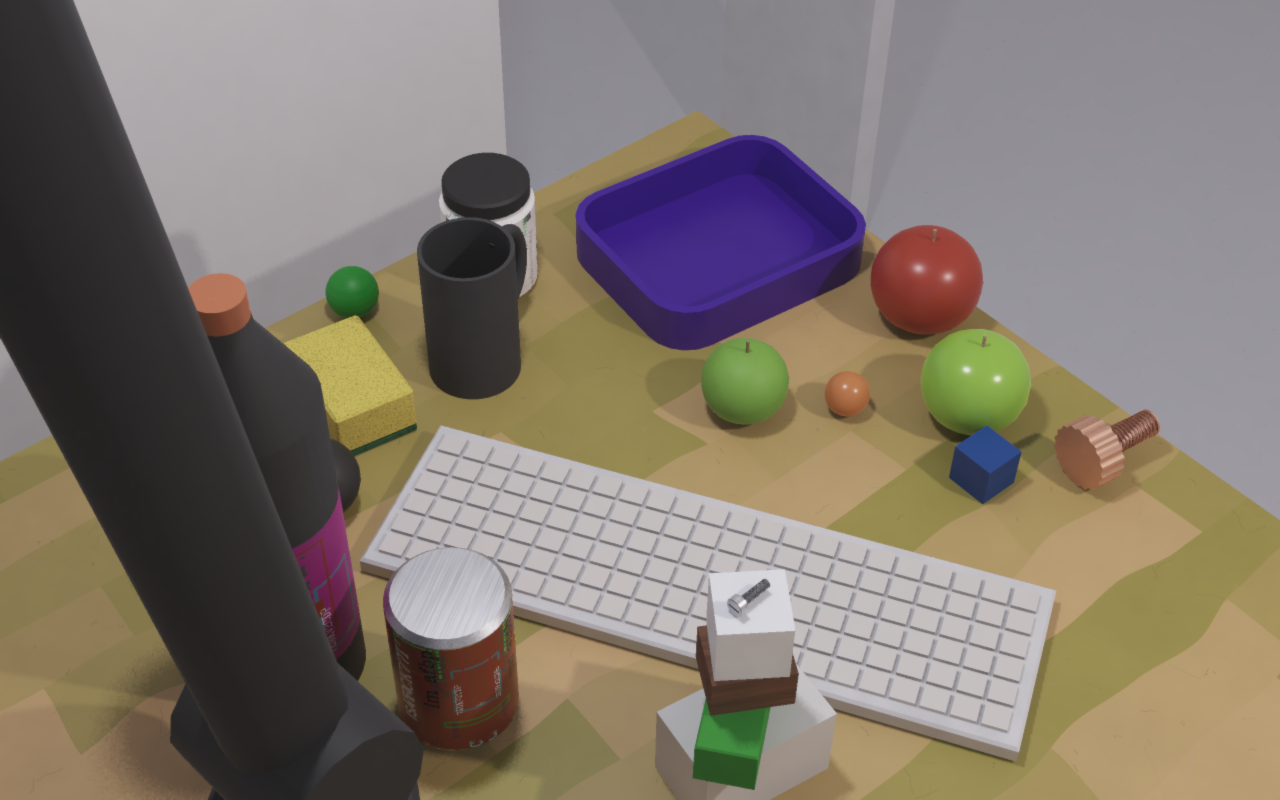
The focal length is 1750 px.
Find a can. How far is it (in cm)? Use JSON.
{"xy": [452, 647], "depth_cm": 98.0}
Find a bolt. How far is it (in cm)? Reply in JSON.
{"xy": [1100, 446], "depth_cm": 117.8}
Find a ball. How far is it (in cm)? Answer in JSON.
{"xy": [847, 393], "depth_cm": 123.4}
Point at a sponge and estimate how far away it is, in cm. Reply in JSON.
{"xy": [358, 385], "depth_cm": 121.5}
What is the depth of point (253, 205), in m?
1.656
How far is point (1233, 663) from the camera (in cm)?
110.9
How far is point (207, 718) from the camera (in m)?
0.868
